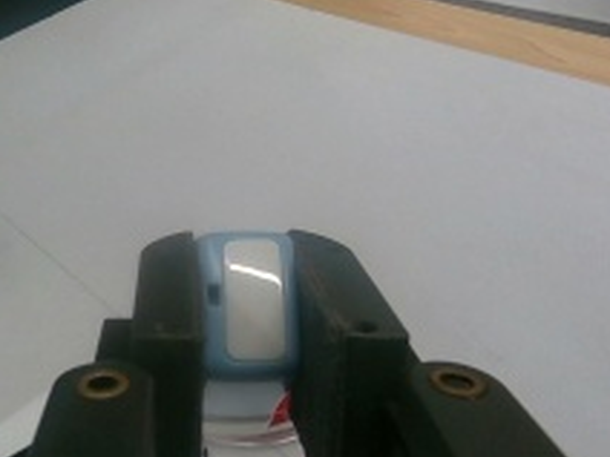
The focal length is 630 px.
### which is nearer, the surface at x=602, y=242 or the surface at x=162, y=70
Out of the surface at x=602, y=242 and the surface at x=162, y=70, closest to the camera is the surface at x=602, y=242.

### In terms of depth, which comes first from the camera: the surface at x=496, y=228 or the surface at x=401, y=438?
From the camera's viewpoint, the closer of the surface at x=496, y=228 and the surface at x=401, y=438 is the surface at x=401, y=438.

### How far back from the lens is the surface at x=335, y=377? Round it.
The estimated depth of the surface at x=335, y=377 from the camera is 3 inches.

